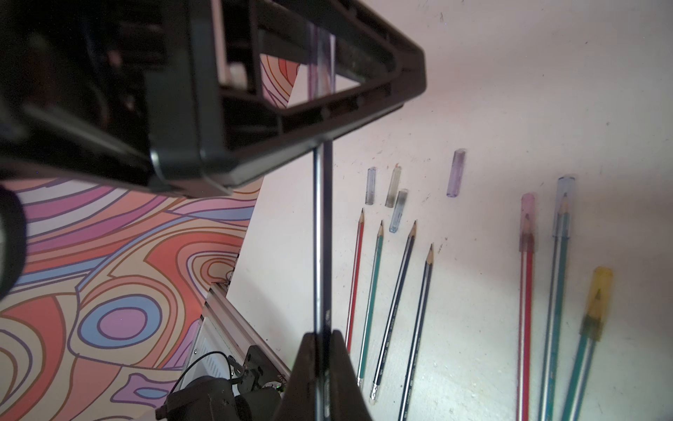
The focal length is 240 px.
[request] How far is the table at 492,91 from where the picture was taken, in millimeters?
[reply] 252 millimeters
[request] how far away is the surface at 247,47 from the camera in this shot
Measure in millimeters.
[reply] 60 millimeters
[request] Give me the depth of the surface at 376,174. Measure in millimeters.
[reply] 323 millimeters
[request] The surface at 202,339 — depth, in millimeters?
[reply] 508 millimeters
